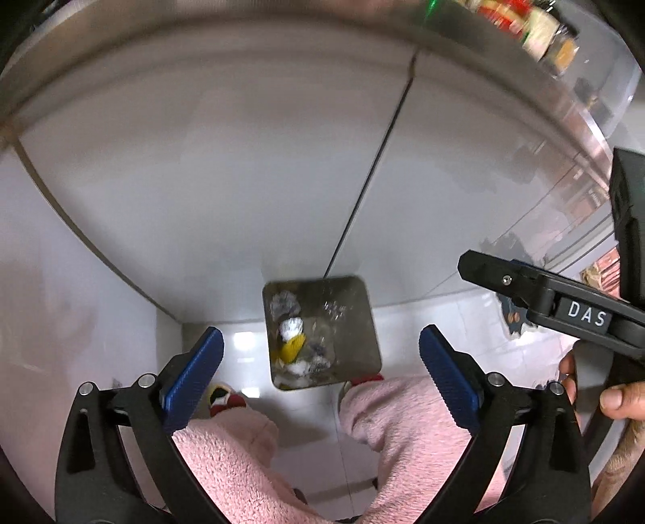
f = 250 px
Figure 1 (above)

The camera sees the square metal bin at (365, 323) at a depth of 17.2 in.
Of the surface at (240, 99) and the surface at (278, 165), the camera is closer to the surface at (240, 99).
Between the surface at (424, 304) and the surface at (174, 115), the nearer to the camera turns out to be the surface at (174, 115).
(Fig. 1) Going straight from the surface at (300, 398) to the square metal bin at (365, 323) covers 15.6 in.
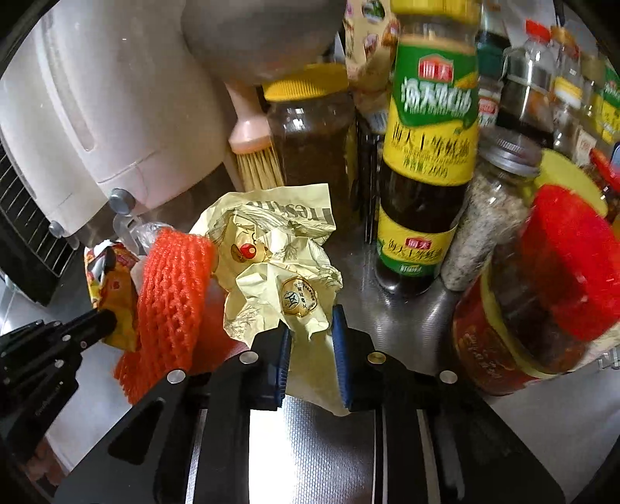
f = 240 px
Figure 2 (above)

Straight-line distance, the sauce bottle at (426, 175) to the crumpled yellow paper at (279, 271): 3.4 in.
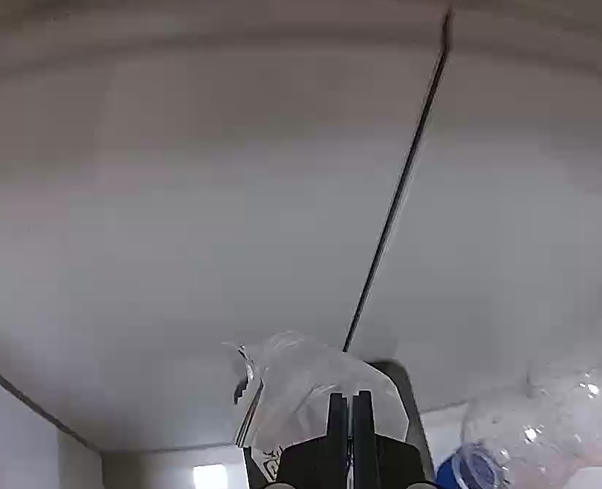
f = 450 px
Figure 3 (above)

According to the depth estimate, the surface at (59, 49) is 6.1 in from the camera.
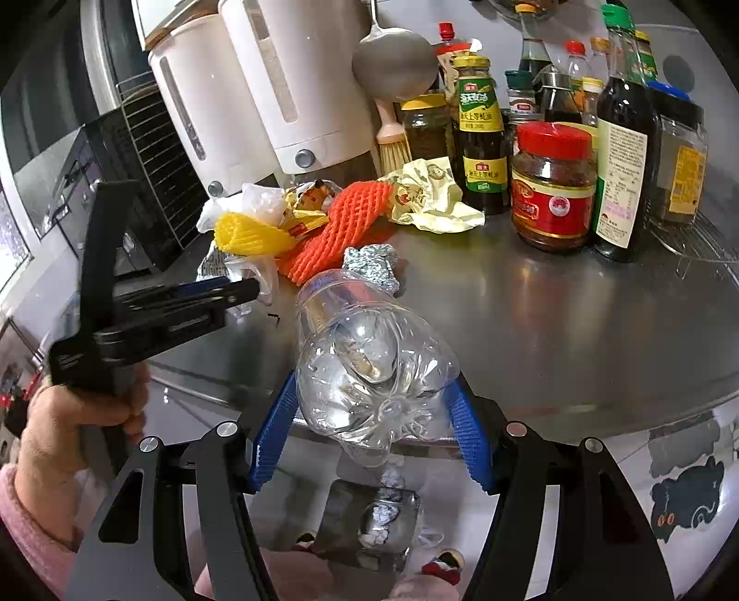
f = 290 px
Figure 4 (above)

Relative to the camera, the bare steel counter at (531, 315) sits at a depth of 7.5 in.
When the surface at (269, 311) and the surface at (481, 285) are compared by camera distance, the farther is the surface at (269, 311).
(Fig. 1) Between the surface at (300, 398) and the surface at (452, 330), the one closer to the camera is the surface at (300, 398).
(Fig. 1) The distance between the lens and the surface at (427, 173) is 9.6 in.
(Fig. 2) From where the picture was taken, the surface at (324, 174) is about 6.5 in away.
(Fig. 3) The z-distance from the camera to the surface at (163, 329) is 14.1 in.
